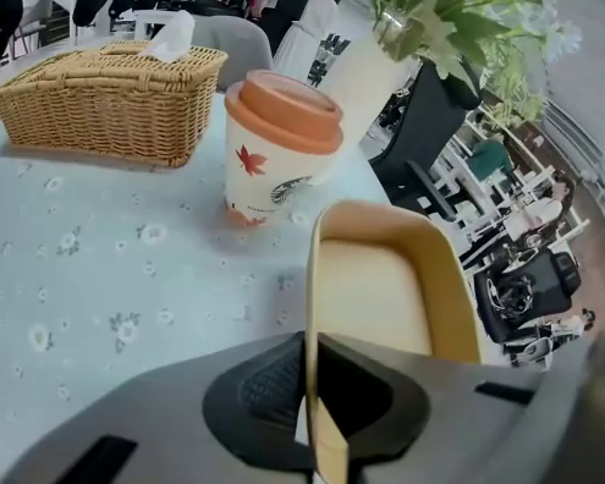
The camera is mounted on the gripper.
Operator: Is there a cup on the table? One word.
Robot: Yes
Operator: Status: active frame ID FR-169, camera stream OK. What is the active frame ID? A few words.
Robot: FR-169
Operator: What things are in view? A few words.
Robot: Wicker basket, tissue, lidded cup, yellow container, flowers, table, chairs, people
Operator: Which is farther away in this picture, the point at (449, 303) or the point at (476, 234)? Answer in JSON.
Robot: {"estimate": "point at (476, 234)"}
Operator: What is the direct line distance between the yellow container located at (379, 290) and the point at (256, 311), in meters? Answer in JSON.
Robot: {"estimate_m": 0.106}
Operator: Which one is deeper in the image, the point at (198, 313) or the yellow container located at (379, 290)? Answer in JSON.
Robot: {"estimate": "yellow container located at (379, 290)"}
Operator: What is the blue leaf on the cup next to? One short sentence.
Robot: The leaf on the cup is red, not blue, and it's next to a round dark logo.
